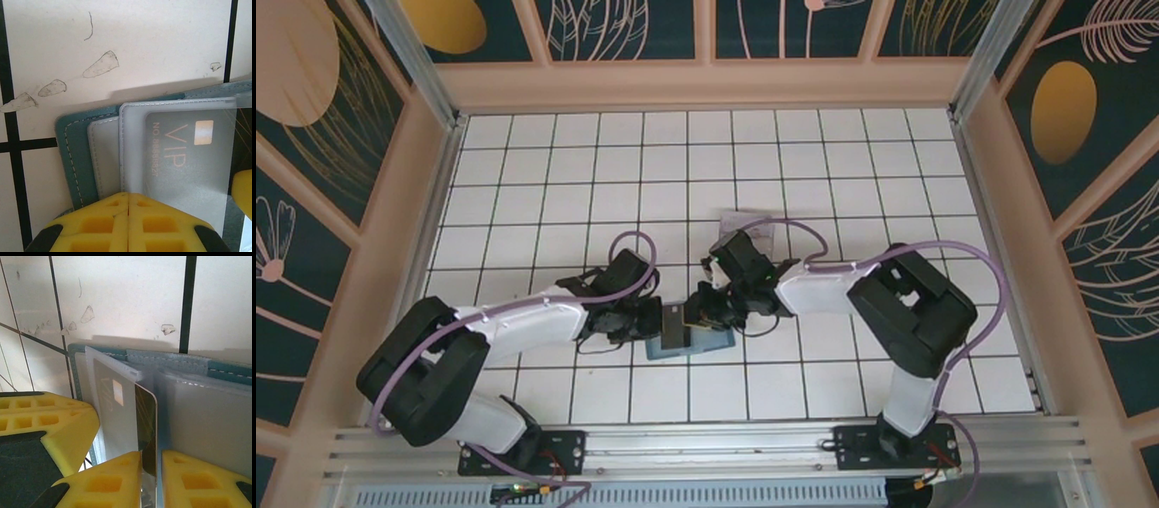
Q1. The black card near x=147, y=429: nearer than 0.7 cm to the end effector's fingertips? (yes/no)
A1. No.

